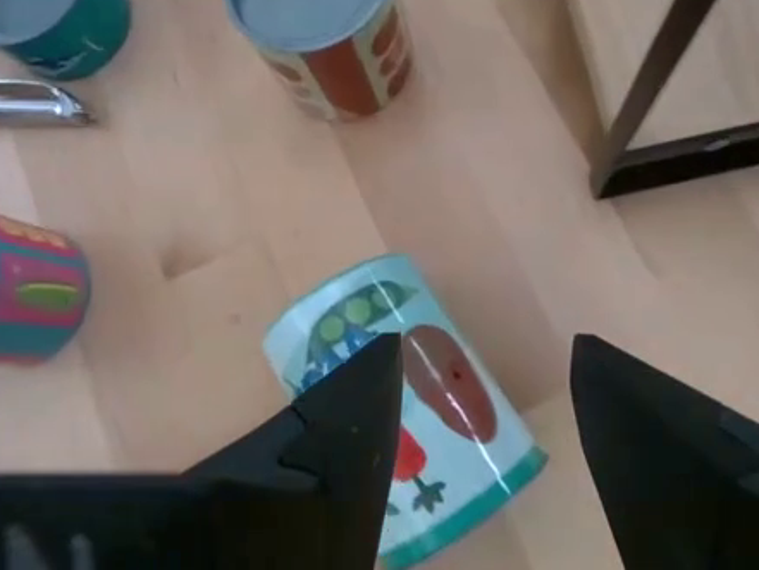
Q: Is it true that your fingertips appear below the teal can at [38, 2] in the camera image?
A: Yes.
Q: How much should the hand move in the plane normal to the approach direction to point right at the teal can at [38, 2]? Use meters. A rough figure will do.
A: 0.19 m to the left / 0.08 m up.
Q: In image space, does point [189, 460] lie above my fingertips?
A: No.
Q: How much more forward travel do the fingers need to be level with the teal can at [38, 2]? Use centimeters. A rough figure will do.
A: 18 cm.
